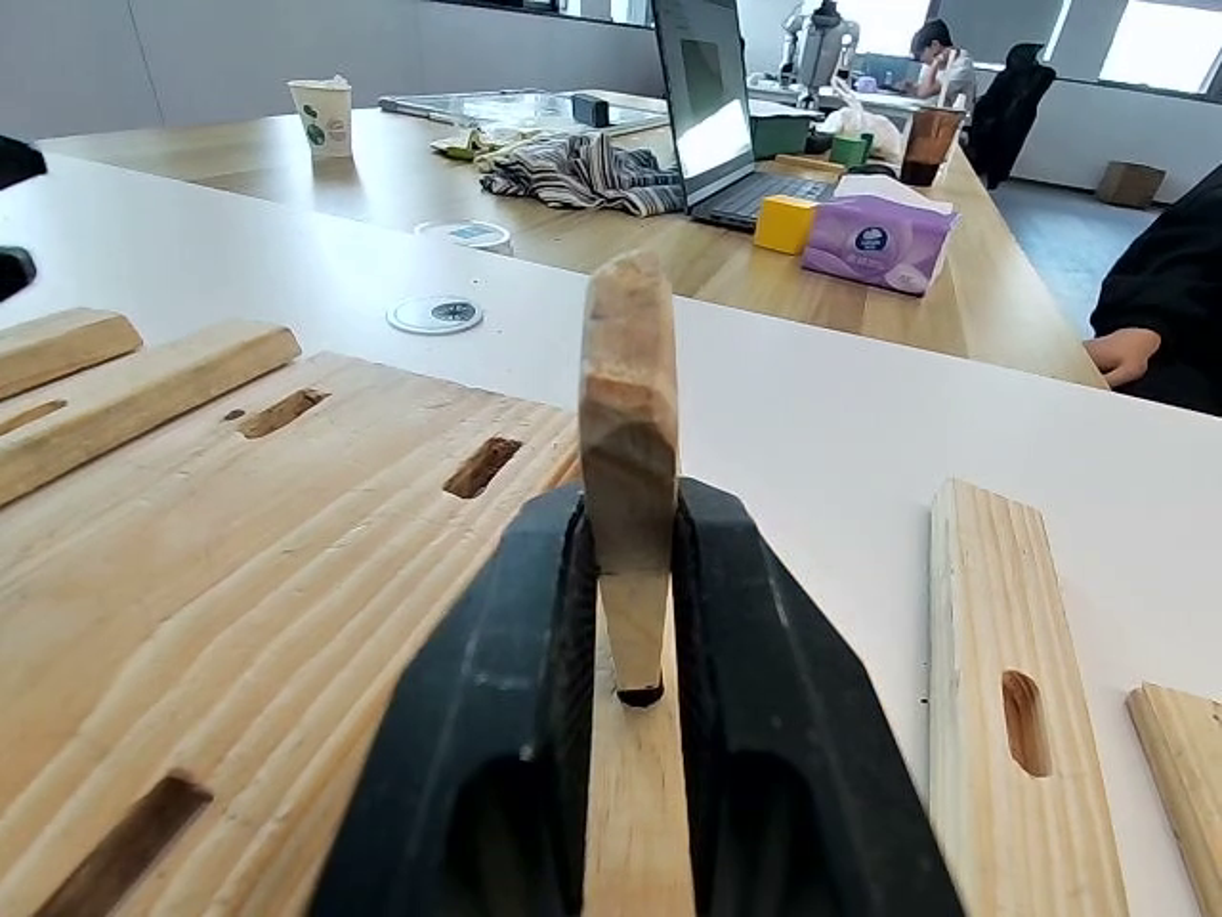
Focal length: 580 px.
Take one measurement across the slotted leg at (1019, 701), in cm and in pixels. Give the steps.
Physical size ≈ 4.1 cm
Opposite edges: (930, 719), (1082, 690)
Apparent size = √((1082 - 930)² + (719 - 690)²) = 155 px
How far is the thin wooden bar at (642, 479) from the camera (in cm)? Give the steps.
Physical size ≈ 1.3 cm
Opposite edges: (583, 479), (678, 479)
Apparent size = 678 - 583 = 95 px
Depth = focal length × physical size / apparent size = 580 × 1.3 / 95 = 7.9 cm
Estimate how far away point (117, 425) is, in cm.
21.7
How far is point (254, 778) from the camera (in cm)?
11.5
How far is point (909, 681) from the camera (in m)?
0.177
